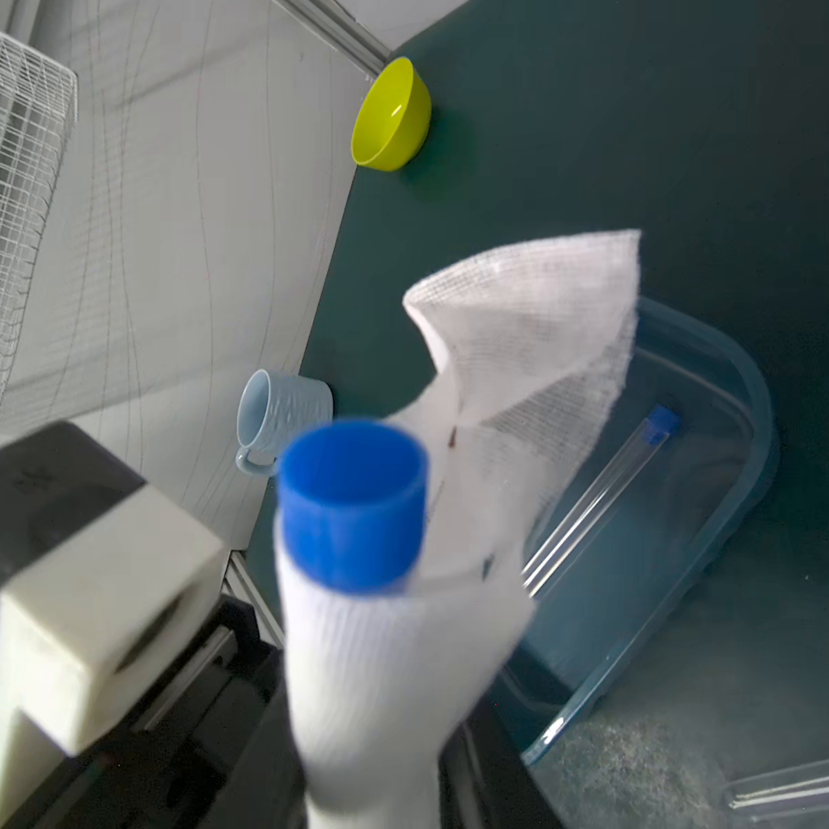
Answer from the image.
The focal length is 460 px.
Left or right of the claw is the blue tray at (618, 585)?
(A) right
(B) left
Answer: A
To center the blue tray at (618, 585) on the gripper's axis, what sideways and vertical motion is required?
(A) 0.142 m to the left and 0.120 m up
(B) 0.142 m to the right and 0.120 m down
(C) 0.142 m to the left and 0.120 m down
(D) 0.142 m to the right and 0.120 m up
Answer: B
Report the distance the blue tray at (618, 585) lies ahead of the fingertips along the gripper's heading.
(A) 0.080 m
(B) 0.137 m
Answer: B
